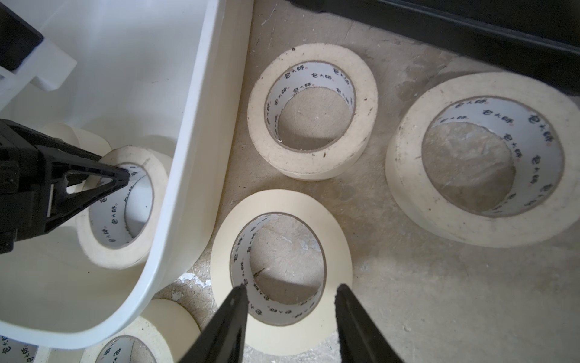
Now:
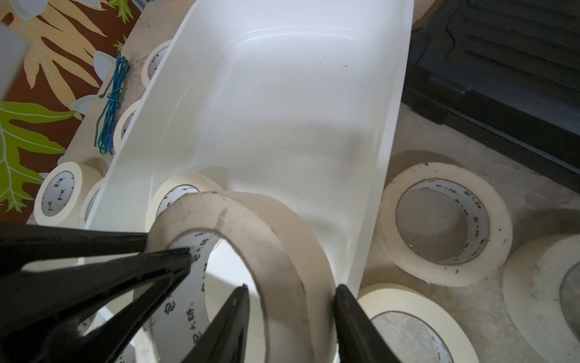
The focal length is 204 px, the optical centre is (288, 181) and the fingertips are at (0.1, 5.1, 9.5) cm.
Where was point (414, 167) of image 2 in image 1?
[281, 55]
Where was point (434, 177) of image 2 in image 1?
[302, 61]
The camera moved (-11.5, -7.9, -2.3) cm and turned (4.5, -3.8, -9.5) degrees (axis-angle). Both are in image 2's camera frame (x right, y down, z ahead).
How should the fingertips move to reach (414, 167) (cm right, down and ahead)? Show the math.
In image 1: (281, 55)
Lens distortion: small
Corrected for the turn = (281, 55) rotated by (-4.5, 3.8, 9.5) degrees = (313, 77)
Shift in x = 313 - 414 = -101 px
Pixels from centre = 313 - 288 = 25 px
Depth = (focal length · move right - pixels from centre · move ahead) / shift = (204 · (-11.5) - 25 · (-2.3)) / (-101) = (-2346 - (-57.5)) / (-101) = -2288.5 / (-101) = 22.7 cm
Right of the camera ≈ 14.0 cm
Down from the camera ≈ -1.4 cm
From the fingertips = (right, down, depth) - fingertips = (14.0, -1.4, 22.7) - (0.1, 5.1, 9.5) = (13.9, -6.5, 13.2) cm
Between the fingers? no
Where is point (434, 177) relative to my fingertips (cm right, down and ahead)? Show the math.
In image 1: (302, 61)
Lens distortion: small
Corrected for the turn = (302, 61) rotated by (-4.5, 3.8, 9.5) degrees = (333, 85)
Shift in x = 333 - 434 = -101 px
Pixels from centre = 333 - 288 = 45 px
Depth = (focal length · move right - pixels from centre · move ahead) / shift = (204 · (-11.5) - 45 · (-2.3)) / (-101) = (-2346 - (-103.5)) / (-101) = -2242.5 / (-101) = 22.2 cm
Right of the camera = (x - centre x) · depth / focal length = (434 - 288) · 22.2 / 204 = 15.9 cm
Down from the camera = (y - centre y) · depth / focal length = (177 - 181) · 22.2 / 204 = -0.4 cm
From the fingertips = (right, down, depth) - fingertips = (15.9, -0.4, 22.2) - (0.1, 5.1, 9.5) = (15.8, -5.5, 12.7) cm
Between the fingers? no
